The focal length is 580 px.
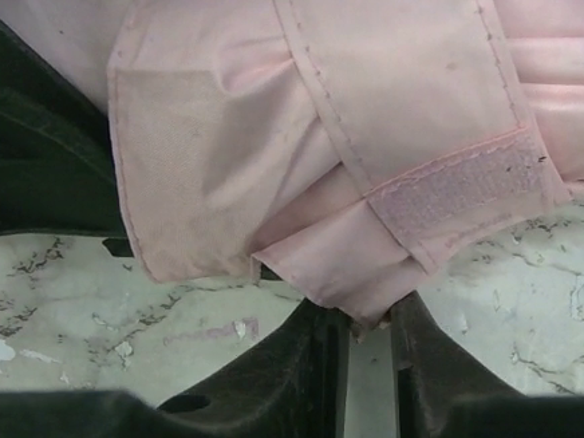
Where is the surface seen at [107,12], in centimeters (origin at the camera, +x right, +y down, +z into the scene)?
(-2.8, -3.2, 9.7)

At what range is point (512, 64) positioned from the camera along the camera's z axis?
8.2 centimetres

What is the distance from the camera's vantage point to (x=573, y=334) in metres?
0.14

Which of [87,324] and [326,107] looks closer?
[326,107]

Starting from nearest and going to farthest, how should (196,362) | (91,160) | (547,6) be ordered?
(547,6)
(91,160)
(196,362)

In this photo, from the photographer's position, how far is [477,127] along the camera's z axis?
8.7cm

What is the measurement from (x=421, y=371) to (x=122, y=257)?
0.342 feet

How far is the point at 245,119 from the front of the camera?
91mm

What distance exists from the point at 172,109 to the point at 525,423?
75 mm

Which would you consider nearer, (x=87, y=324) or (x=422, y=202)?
(x=422, y=202)

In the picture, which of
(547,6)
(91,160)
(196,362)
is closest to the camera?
(547,6)

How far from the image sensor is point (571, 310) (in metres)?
0.14

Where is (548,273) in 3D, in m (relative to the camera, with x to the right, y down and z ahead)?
(0.066, 0.014, 0.141)

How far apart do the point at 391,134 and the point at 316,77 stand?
0.01m

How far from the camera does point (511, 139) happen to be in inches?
3.47

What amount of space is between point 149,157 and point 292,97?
0.03 meters

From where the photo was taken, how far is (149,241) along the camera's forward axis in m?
0.11

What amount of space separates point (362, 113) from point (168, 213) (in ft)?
0.12

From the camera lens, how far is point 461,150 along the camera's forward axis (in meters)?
0.09

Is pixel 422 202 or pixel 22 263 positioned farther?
pixel 22 263

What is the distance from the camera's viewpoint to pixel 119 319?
167mm

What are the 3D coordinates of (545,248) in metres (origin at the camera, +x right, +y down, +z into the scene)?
(0.065, 0.008, 0.141)

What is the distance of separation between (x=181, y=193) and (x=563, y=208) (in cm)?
9.5
